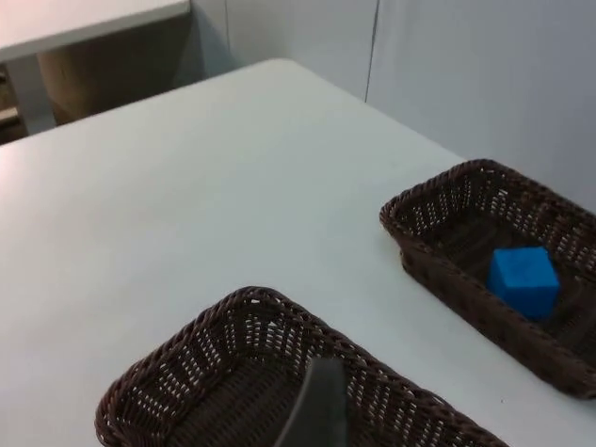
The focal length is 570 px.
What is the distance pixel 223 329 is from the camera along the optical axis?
0.514 m

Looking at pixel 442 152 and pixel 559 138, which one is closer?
pixel 559 138

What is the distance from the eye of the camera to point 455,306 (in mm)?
586

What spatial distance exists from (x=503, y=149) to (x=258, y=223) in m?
0.337

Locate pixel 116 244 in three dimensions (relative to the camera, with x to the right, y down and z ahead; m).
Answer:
(-0.209, 0.024, 0.662)

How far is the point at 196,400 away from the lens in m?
0.494

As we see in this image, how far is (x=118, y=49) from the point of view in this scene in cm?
130.0

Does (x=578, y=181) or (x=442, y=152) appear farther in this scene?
(x=442, y=152)

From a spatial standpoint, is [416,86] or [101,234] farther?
[416,86]

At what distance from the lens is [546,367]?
516 mm

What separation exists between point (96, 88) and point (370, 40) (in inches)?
29.62

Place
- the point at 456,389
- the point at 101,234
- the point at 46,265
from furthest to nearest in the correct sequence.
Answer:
the point at 101,234 > the point at 46,265 > the point at 456,389

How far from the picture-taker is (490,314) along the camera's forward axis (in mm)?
539

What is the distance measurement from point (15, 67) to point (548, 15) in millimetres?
942

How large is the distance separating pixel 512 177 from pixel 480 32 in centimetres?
19.3

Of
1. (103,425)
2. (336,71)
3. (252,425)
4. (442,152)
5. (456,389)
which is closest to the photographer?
(103,425)

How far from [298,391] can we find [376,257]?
21.0cm

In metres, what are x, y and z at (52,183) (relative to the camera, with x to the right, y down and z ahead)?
(-0.316, -0.051, 0.745)

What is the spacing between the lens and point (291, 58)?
104.1 cm

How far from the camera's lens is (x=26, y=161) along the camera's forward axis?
2.560ft

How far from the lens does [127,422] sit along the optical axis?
0.443 metres

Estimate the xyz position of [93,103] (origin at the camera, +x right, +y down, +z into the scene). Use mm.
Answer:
(-485, -284, 1379)

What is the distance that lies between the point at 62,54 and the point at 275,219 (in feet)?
2.620
